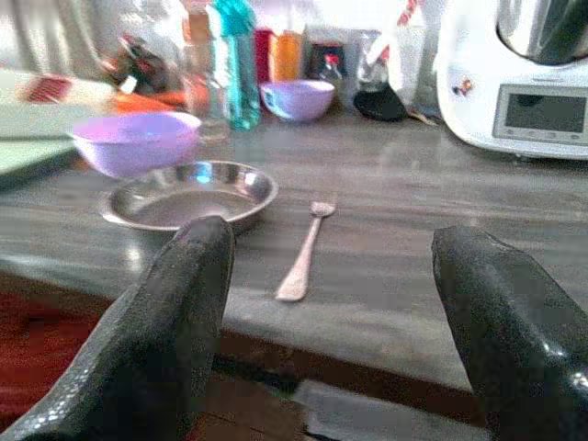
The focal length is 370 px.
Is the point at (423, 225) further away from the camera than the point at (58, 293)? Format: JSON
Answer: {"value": true}
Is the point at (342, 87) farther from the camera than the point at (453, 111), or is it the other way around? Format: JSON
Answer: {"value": "point at (342, 87)"}
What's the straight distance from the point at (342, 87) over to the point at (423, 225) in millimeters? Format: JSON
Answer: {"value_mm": 499}
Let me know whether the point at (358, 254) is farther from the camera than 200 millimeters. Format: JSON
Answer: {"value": true}
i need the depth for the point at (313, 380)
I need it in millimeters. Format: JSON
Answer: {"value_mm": 231}
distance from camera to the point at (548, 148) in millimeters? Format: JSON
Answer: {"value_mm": 467}
